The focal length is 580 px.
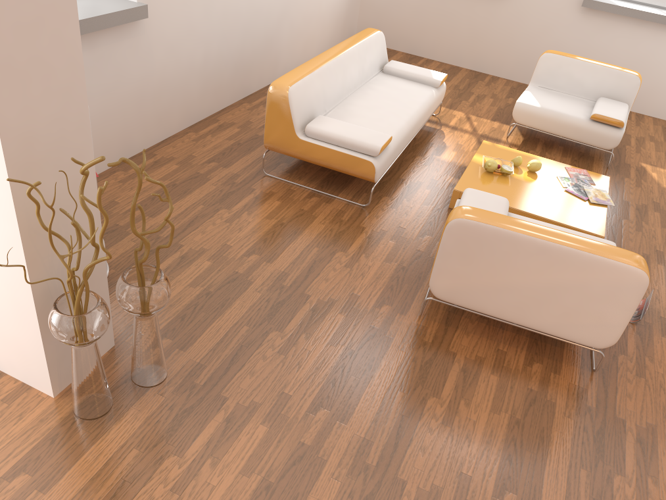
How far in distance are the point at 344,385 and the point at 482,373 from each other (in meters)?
0.69

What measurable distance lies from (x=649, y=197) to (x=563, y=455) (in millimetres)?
2973

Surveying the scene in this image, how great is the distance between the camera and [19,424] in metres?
2.22

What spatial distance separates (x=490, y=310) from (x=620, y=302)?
0.58 meters

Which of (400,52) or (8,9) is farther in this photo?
(400,52)

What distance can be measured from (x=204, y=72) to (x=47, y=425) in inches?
121

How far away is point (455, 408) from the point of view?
2.57 m

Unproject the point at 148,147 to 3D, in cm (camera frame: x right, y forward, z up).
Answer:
(-132, 419, 74)

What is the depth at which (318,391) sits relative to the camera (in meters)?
2.55

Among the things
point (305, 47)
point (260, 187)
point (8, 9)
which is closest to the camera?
point (8, 9)

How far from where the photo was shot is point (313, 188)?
4027 mm

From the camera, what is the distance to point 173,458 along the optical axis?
7.17ft

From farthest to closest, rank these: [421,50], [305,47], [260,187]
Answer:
1. [421,50]
2. [305,47]
3. [260,187]

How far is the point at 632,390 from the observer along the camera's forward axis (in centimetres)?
282

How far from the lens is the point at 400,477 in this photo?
2.25m

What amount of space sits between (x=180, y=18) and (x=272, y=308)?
90.9 inches

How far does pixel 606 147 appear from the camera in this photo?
4.88 m

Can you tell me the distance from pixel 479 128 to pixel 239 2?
237cm

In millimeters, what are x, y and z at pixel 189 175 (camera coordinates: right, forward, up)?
(-968, 3938, 500)

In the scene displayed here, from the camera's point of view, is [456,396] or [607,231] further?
[607,231]

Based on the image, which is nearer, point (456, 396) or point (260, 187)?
point (456, 396)

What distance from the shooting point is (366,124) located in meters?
4.14

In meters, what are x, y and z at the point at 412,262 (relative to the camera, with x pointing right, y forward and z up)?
(0.47, 3.46, -0.07)
